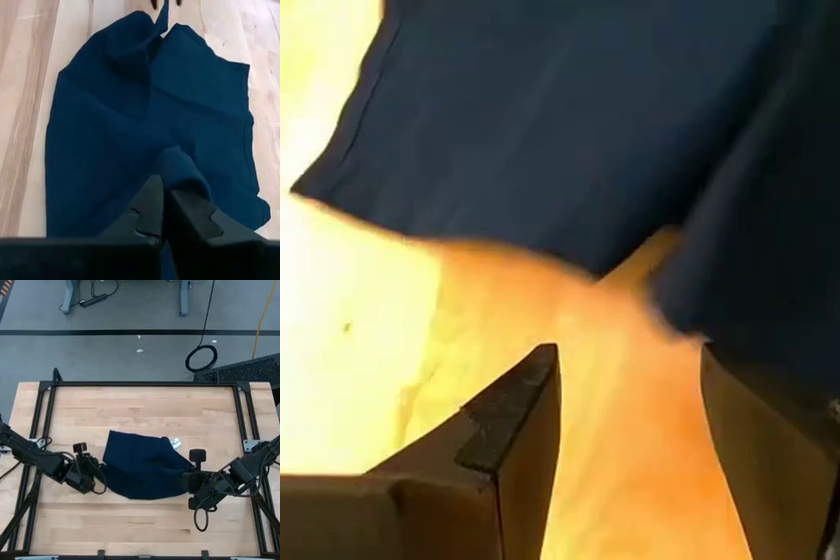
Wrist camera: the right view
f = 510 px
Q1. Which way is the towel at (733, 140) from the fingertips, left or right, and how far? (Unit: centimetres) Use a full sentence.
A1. Compared with the fingertips, the towel at (733, 140) sits off to the side by 3.4 centimetres to the right.

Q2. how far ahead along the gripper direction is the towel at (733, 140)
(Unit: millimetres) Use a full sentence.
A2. The gripper's remaining advance to be level with the towel at (733, 140) is 57 millimetres.

